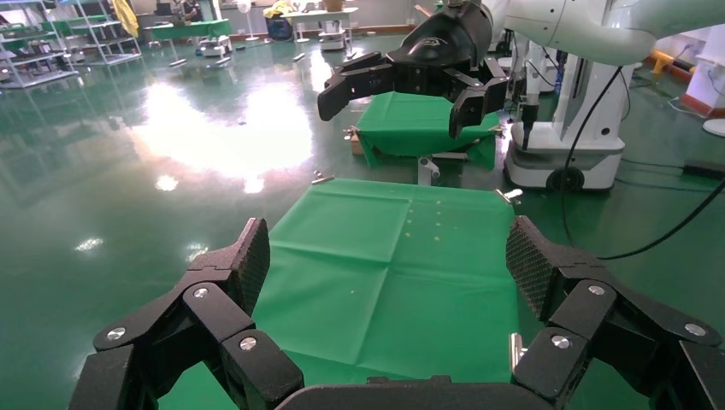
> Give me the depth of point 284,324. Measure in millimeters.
701mm
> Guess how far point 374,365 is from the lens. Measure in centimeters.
63.3cm
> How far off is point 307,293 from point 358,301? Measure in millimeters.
107mm
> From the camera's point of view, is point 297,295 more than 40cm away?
yes
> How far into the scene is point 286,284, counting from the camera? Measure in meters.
0.788m
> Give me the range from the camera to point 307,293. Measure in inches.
30.2in
